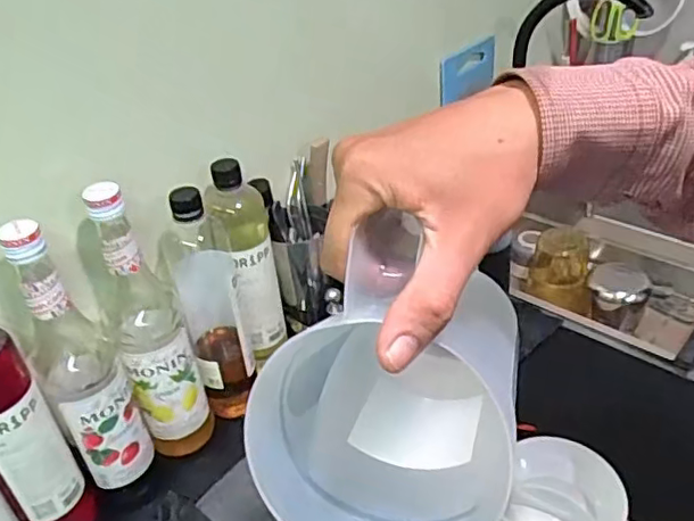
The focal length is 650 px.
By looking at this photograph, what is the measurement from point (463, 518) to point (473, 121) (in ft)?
0.634

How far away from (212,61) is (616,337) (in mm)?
993

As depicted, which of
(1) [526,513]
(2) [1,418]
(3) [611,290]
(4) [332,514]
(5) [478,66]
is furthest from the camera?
(5) [478,66]

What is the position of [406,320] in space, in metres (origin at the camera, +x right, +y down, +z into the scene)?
(0.024, 0.024, 0.265)

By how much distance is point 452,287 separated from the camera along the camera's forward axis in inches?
10.67

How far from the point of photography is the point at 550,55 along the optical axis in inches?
46.66

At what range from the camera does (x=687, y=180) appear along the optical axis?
1.095ft

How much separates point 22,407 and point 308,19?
3.386 feet

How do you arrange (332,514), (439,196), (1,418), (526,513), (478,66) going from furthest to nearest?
1. (478,66)
2. (526,513)
3. (1,418)
4. (332,514)
5. (439,196)

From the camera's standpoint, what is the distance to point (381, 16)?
1403 millimetres

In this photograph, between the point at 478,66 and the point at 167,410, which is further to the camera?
the point at 478,66

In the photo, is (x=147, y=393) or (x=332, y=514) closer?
(x=332, y=514)

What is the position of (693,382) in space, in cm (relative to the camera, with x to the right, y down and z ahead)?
(39.9, 14.1, 75.2)

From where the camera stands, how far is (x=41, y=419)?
0.560 m

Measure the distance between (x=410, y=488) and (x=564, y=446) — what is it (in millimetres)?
340

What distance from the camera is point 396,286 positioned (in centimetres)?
30.3

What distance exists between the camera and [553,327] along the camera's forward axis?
2.721ft

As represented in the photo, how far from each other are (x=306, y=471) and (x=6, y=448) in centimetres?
32.8

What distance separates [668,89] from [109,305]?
20.40 inches

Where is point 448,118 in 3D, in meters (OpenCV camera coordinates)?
(0.046, -0.064, 0.295)

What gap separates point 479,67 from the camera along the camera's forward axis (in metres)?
1.021

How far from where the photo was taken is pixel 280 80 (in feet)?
4.579

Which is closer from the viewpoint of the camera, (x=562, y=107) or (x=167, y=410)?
(x=562, y=107)
